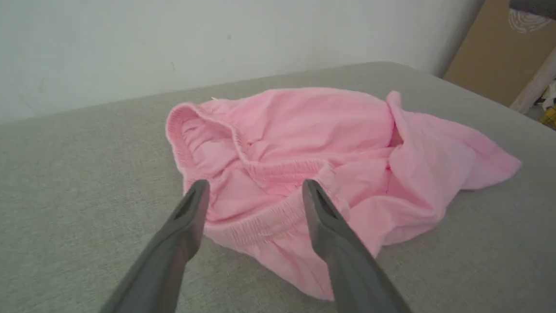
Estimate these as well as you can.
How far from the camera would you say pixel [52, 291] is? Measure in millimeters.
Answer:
About 131mm
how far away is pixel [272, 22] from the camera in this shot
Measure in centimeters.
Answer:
About 53.3cm
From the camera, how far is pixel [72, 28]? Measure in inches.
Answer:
About 14.1in
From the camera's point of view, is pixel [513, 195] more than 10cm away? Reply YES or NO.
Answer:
YES
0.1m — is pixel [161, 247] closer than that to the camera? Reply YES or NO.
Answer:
YES
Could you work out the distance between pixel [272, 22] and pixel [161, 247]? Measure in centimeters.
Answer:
About 57.0cm
